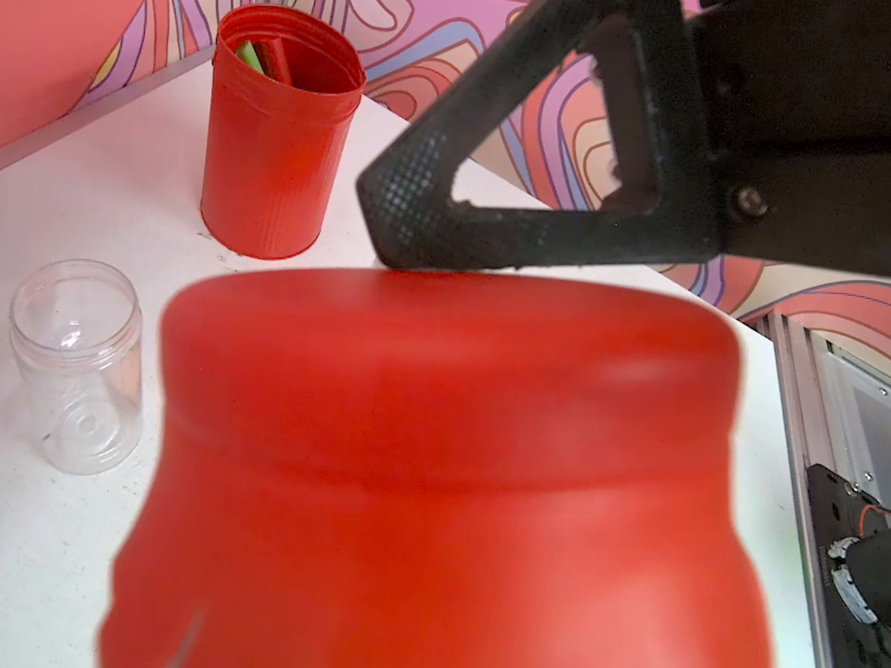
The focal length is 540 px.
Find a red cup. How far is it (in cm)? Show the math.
Location: (277, 127)
Edge pixels: (209, 126), (345, 138)
Size in pixels = √((345 − 209)² + (138 − 126)²) = 137 px
Physical size ≈ 9.7 cm
Distance = focal length × physical size ÷ size in pixels = 540 × 9.7 ÷ 137 = 38.2 cm
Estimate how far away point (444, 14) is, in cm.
64.5
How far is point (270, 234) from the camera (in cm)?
44.0
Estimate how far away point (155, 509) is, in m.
0.066
